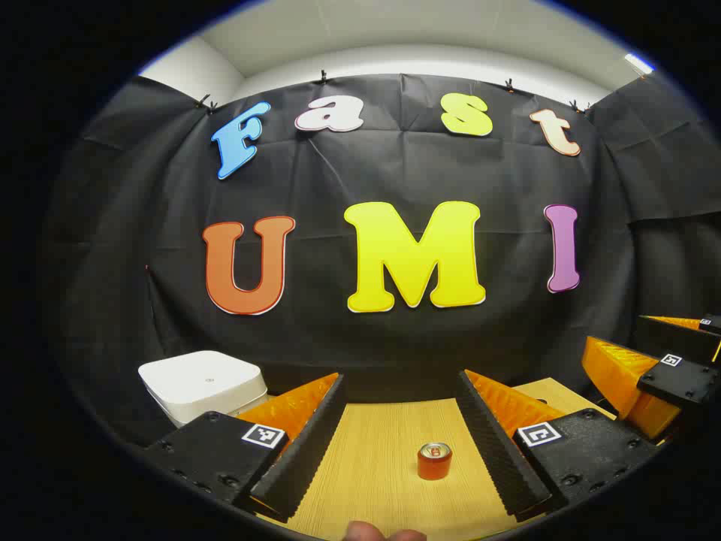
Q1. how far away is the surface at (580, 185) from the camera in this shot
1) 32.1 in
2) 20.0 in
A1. 2) 20.0 in

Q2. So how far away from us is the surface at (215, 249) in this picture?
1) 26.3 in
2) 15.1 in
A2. 1) 26.3 in

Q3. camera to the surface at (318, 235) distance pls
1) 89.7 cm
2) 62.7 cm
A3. 2) 62.7 cm

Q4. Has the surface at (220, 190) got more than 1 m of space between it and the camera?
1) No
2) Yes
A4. 1) No

